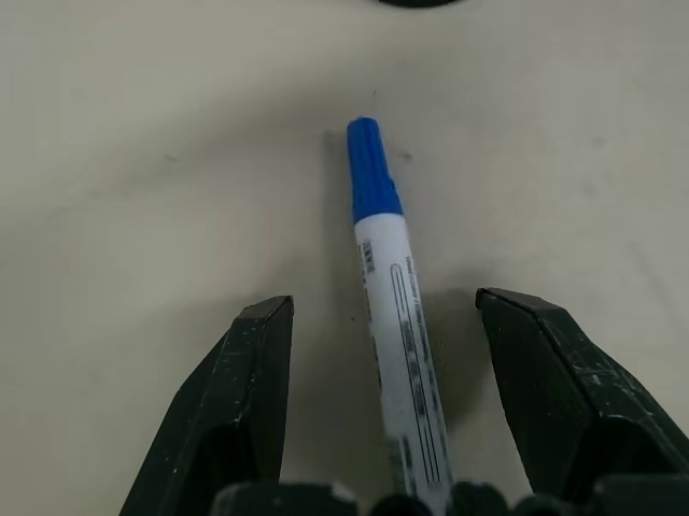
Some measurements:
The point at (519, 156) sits 13 cm from the camera.
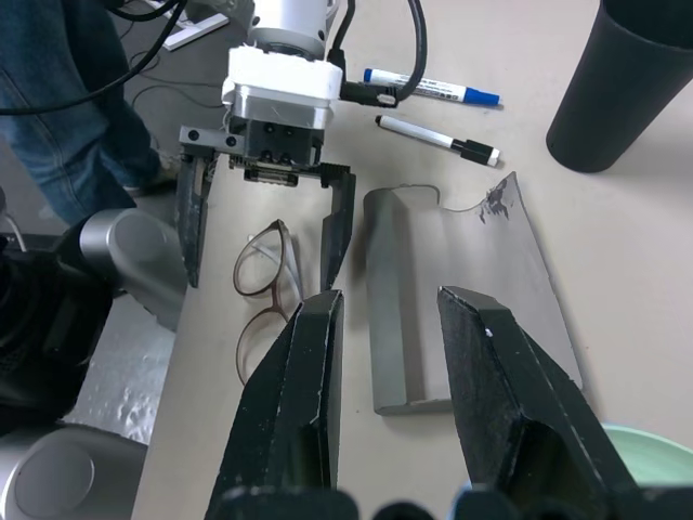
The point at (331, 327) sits 8 cm from the camera.
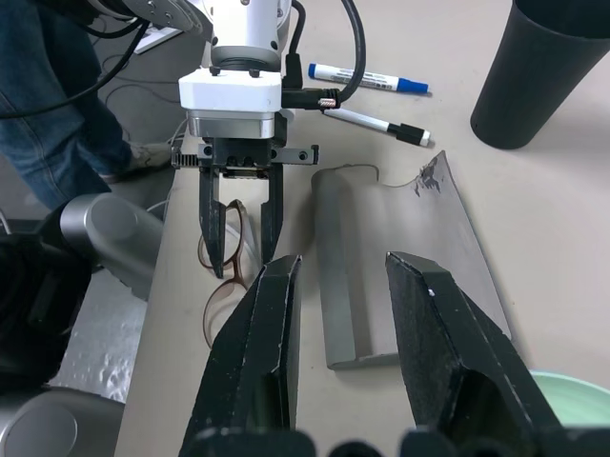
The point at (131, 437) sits 22 cm from the camera.
